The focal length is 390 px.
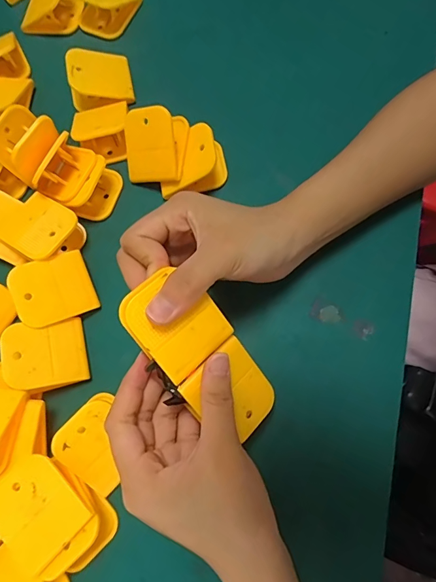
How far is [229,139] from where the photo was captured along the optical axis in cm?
65.1

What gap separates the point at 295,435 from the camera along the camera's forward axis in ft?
0.899

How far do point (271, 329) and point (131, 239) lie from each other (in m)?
0.124

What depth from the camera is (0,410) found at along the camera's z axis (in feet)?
0.812

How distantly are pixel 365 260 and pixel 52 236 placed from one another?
0.237 metres

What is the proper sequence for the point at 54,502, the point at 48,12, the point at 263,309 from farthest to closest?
the point at 48,12 > the point at 263,309 > the point at 54,502

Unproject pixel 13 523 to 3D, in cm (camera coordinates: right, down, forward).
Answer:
(-12.4, 14.0, 23.9)

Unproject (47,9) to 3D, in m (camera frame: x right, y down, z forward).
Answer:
(-0.161, -0.266, 0.363)

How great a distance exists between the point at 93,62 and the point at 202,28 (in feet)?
0.789

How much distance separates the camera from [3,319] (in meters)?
0.299

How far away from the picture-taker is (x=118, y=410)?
8.81 inches

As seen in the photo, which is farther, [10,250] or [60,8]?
[60,8]

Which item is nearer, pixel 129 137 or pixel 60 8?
pixel 129 137

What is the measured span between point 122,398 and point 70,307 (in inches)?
3.88

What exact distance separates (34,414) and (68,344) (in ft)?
0.170

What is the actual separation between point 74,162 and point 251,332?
19.6 centimetres

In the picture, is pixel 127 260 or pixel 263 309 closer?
pixel 127 260

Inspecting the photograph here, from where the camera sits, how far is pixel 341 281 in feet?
0.973

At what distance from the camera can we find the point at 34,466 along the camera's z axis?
249mm

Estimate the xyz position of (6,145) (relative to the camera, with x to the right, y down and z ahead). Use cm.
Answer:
(-16.6, -11.4, 30.3)

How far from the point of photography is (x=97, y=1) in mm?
347

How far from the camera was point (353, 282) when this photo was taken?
0.296m

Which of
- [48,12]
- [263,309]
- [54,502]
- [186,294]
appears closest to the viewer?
[186,294]
